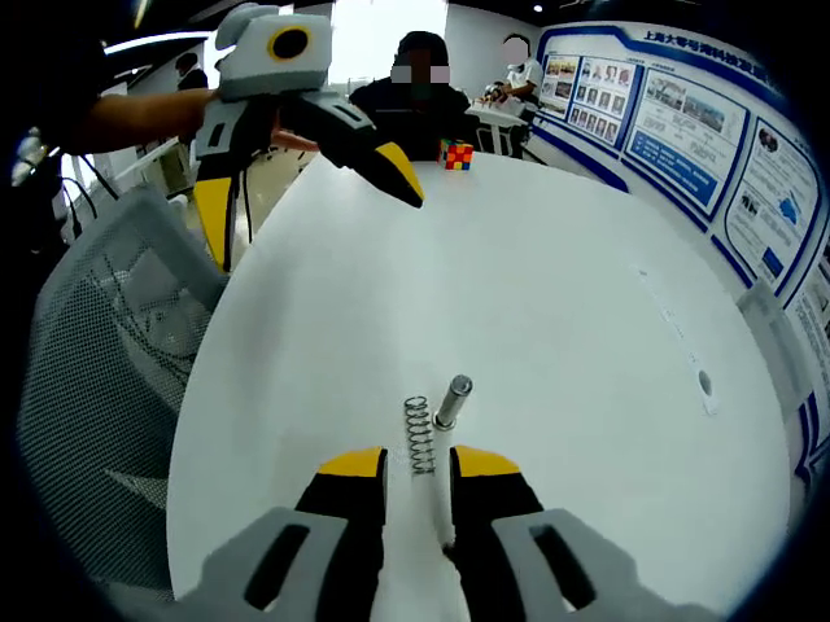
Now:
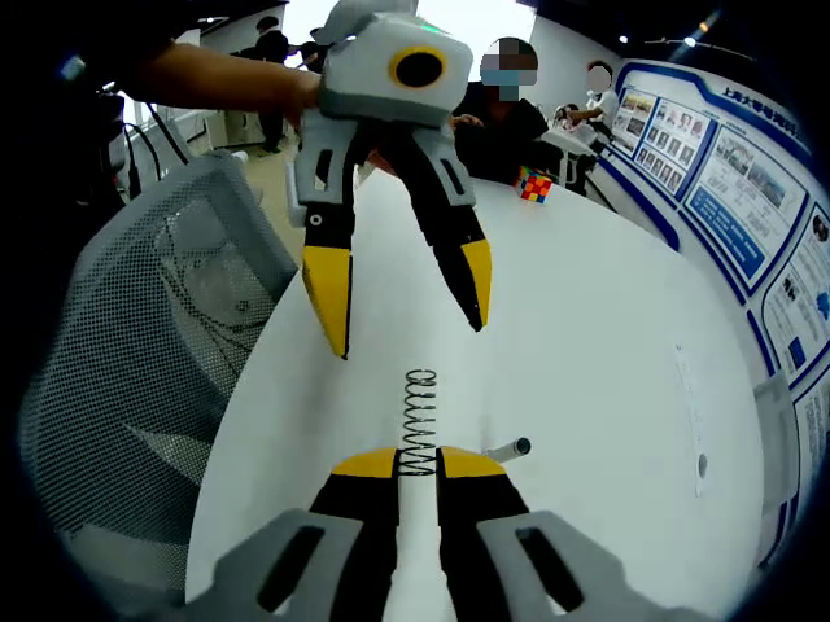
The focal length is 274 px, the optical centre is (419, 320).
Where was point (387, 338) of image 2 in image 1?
[319, 320]
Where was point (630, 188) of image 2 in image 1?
[569, 149]
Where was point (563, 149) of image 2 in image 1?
[492, 125]
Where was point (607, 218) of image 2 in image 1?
[540, 171]
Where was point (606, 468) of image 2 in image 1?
[593, 404]
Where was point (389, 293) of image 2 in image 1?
[318, 278]
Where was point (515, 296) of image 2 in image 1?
[448, 254]
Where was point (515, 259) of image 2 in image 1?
[444, 222]
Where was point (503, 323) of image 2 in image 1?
[439, 280]
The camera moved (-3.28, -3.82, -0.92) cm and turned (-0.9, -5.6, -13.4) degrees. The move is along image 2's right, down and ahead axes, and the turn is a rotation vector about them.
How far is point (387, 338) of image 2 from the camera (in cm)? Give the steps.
Same point in image 1: (319, 320)
Lens distortion: small
With the camera's turn undone = (319, 320) rotated by (0.9, 5.6, 13.4) degrees = (351, 296)
Disparity in y = 296 - 338 = -42 px
Pixels from centre = 296 - 320 = -24 px
Depth = (focal length · move down - pixels from centre · move ahead) / disparity = (274 · (-3.82) - (-24) · (-0.92)) / (-42) = (-1046.68 - 22.08) / (-42) = -1068.76 / (-42) = 25.4 cm
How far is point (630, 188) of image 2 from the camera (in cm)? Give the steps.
Same point in image 1: (569, 149)
Lens distortion: too large to triangulate
Depth ≈ 230.1 cm
